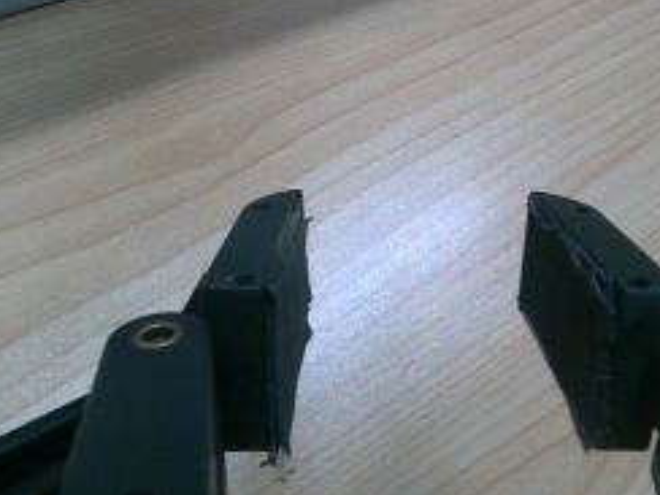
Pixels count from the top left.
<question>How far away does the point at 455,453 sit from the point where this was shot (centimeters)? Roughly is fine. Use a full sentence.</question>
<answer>The point at 455,453 is at a depth of 14 cm.</answer>
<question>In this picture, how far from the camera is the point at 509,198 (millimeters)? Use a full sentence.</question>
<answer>The point at 509,198 is at a depth of 181 mm.</answer>
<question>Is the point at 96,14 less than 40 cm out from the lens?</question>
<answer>Yes</answer>
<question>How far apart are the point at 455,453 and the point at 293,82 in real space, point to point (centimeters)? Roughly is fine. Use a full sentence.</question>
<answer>In the real scene, the point at 455,453 and the point at 293,82 are separated by 12 cm, point to point.</answer>
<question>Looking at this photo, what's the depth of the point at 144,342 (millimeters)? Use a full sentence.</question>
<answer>The range from the camera to the point at 144,342 is 75 mm.</answer>
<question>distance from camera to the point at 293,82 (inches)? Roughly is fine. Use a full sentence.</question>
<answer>From the viewpoint of this photo, the point at 293,82 is 8 in away.</answer>
